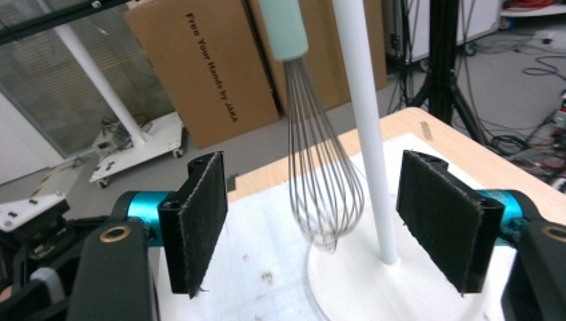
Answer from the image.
Can you estimate how far the point at (72,118) is from the point at (318,285) in cm? Number only.
282
Looking at this photo, what's the depth of the point at (170,91) in cm? Number only.
181
Does the point at (72,118) or the point at (260,40) sit farther from the camera?
point at (72,118)
